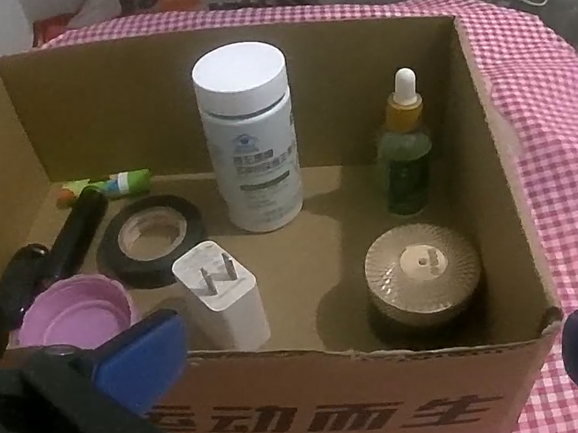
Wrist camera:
Q: Keeping the white bottle @ column 248, row 133 visible while masking the purple lid, from which side of the image should a card slide in: right or left?
A: left
Q: Would a line sliding down from the top of the photo reach the purple lid before the green dropper bottle @ column 406, row 148?
A: no
Q: The gold-lidded jar is not as close as the black tape roll to which side edge of the photo, right or left?
A: left
Q: If the white charger and the green dropper bottle @ column 406, row 148 swapped places, which one would move leftward in the picture, the white charger or the green dropper bottle @ column 406, row 148?
A: the green dropper bottle
Q: If the camera were level and pointing due north, would the purple lid be toward the east or west?
A: west
Q: Told to pick the object farther right in the photo, which should the robot choose: the black tape roll or the green dropper bottle @ column 406, row 148?
A: the green dropper bottle
